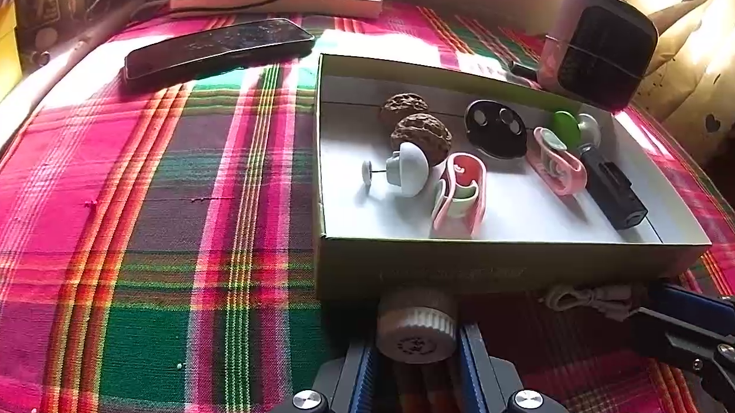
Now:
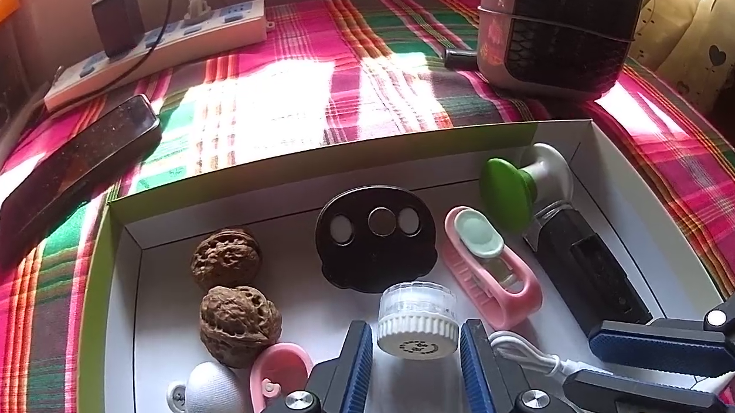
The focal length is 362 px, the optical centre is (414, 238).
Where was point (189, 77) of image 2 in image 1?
[319, 23]
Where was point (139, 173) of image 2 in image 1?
[298, 63]
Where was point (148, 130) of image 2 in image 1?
[307, 40]
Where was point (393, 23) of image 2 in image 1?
[470, 36]
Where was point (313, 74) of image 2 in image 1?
[424, 49]
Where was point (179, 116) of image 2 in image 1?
[323, 41]
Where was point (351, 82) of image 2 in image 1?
[452, 61]
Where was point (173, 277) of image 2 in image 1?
[349, 120]
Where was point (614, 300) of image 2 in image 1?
[625, 193]
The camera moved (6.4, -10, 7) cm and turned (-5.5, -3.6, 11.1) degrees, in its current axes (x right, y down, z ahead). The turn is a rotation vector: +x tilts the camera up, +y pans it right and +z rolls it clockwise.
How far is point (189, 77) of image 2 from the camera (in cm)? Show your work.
Same point in image 1: (319, 23)
Lens distortion: too large to triangulate
Depth ≈ 23.5 cm
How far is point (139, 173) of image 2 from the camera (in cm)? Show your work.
Same point in image 1: (298, 63)
Lens distortion: too large to triangulate
Depth ≈ 16.8 cm
